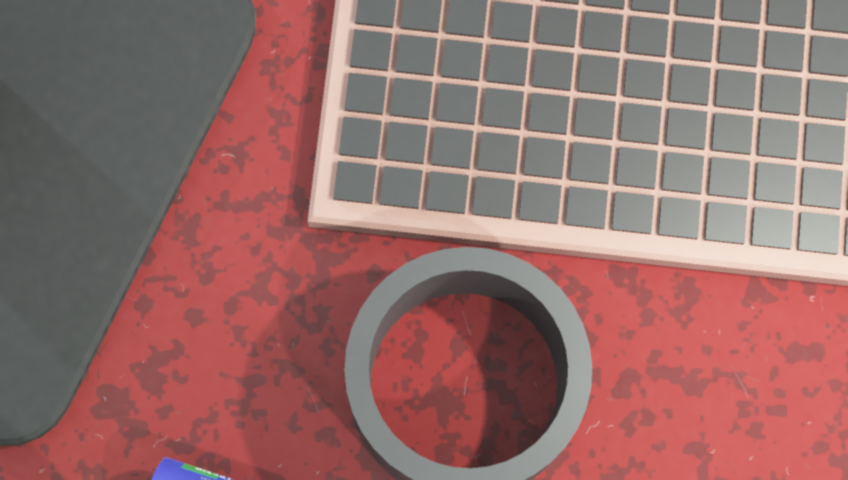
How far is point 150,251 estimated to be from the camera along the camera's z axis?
0.722m

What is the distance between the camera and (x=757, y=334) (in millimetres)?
717

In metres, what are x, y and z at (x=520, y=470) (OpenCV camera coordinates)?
(0.036, 0.087, 0.656)

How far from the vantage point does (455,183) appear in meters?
0.712

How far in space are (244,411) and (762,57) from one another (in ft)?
0.852

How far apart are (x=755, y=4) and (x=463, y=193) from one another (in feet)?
0.483

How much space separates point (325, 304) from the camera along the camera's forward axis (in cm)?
71.8

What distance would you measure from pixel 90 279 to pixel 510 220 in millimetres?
172

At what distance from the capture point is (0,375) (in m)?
0.700

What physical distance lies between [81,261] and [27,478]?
90 mm

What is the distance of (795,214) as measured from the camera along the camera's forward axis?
2.343 ft

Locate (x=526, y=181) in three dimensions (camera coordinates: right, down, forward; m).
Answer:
(0.042, -0.024, 0.713)

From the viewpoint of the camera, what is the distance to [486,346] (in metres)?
0.715

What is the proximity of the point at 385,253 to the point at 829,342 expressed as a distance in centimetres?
18.6

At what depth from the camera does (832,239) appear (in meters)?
0.709

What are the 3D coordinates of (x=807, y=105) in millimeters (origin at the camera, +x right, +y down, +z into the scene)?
(159, -56, 723)

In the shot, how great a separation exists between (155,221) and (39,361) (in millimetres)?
73

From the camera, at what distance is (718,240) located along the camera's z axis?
0.708 meters
